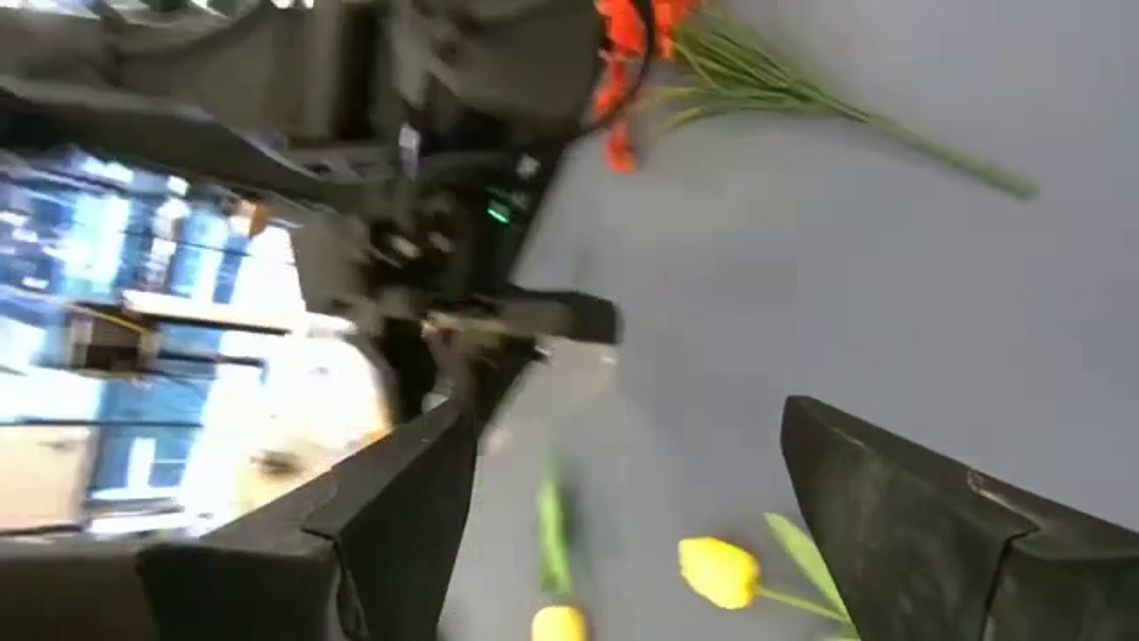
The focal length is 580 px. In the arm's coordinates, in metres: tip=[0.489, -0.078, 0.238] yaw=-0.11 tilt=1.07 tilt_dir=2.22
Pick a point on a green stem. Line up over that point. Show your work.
Green stem: at (796, 602)
Spot straight below the gripper: (1020, 481)
Error right in the picture ≈ -0.114 m
Error up in the picture ≈ -0.056 m
Picture right, in the arm's axes = (cos(yaw), sin(yaw)) = (cos(-0.11), sin(-0.11)) = (0.994, -0.110)
Picture up, in the arm's axes = (-sin(yaw), cos(yaw)) = (0.110, 0.994)
Move = error right × picture right + error up × picture up = -0.114 × (0.994, -0.110) + (-0.056) × (0.110, 0.994) = (-0.119, -0.043) m
New position = tip + move = (0.489, -0.078) + (-0.119, -0.043) = (0.370, -0.121) m
Length of the move = √((-0.119)² + (-0.043)²) = 0.127 m
Already lined up (within 0.02 m)? 0.127 ≥ 0.02, so no
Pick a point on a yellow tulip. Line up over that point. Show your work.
Yellow tulip: at (718, 567)
Spot straight below the gripper: (1020, 481)
Error right in the picture ≈ -0.144 m
Error up in the picture ≈ -0.039 m
Picture right, in the arm's axes = (cos(yaw), sin(yaw)) = (cos(-0.11), sin(-0.11)) = (0.994, -0.110)
Picture up, in the arm's axes = (-sin(yaw), cos(yaw)) = (0.110, 0.994)
Move = error right × picture right + error up × picture up = -0.144 × (0.994, -0.110) + (-0.039) × (0.110, 0.994) = (-0.147, -0.023) m
New position = tip + move = (0.489, -0.078) + (-0.147, -0.023) = (0.342, -0.101) m
Length of the move = √((-0.147)² + (-0.023)²) = 0.149 m
Already lined up (within 0.02 m)? 0.149 ≥ 0.02, so no
